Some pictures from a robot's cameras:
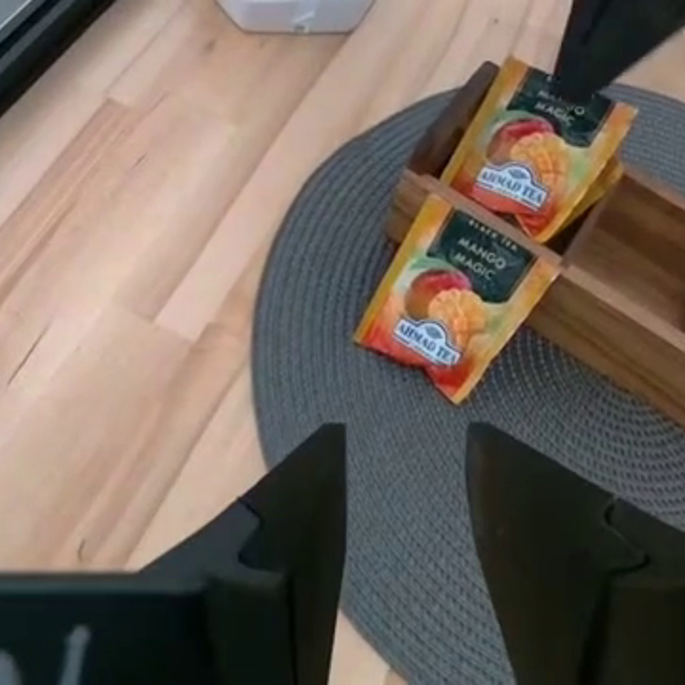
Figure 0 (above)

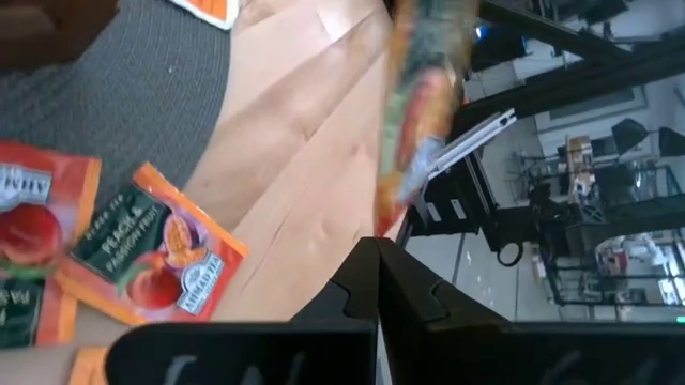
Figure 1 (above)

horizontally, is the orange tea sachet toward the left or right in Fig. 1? left
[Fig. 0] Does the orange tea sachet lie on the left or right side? right
